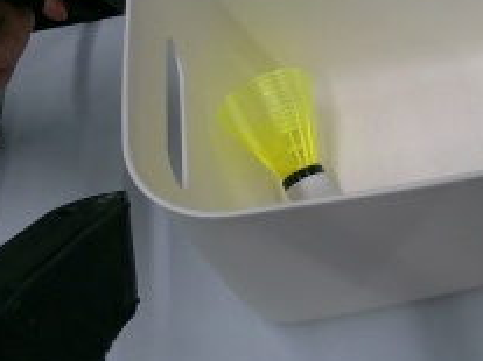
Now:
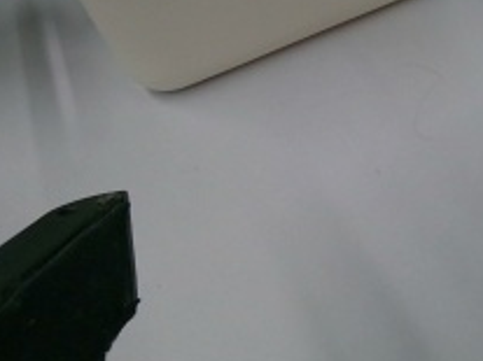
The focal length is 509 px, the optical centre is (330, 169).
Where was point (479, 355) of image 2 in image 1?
out of view
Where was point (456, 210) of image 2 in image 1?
out of view
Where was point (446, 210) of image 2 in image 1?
out of view
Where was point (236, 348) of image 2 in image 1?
out of view
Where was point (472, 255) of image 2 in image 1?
out of view
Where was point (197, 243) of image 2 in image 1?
out of view
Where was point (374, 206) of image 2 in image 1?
out of view
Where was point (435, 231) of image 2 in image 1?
out of view
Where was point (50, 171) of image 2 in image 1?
out of view
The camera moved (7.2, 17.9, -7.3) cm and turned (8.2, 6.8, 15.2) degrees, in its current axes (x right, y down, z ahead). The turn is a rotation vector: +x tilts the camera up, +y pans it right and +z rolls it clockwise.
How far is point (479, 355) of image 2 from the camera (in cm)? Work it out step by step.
In image 1: out of view, so can't triangulate
Depth by eye: about 20.5 cm
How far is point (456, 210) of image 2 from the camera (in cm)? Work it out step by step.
In image 1: out of view, so can't triangulate
Depth by eye: about 25.2 cm
